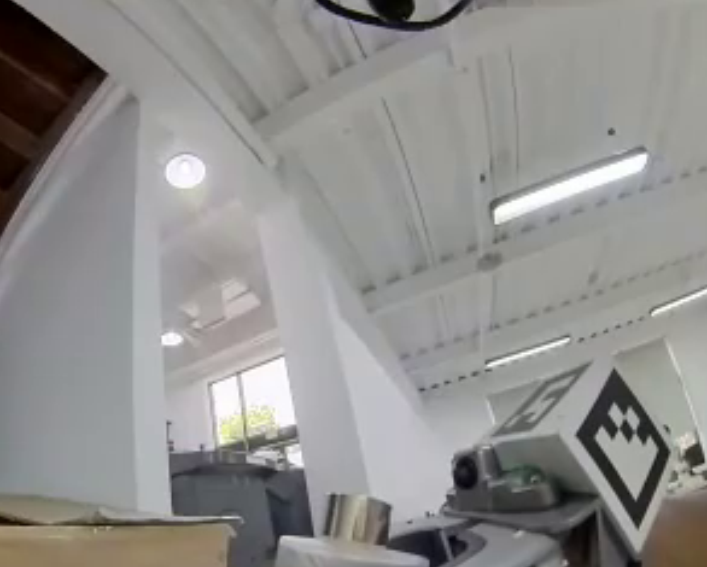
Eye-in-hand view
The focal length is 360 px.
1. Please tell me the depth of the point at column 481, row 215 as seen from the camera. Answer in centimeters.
272.8
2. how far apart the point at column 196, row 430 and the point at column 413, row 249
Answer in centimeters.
278.1
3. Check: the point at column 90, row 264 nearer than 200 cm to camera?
yep
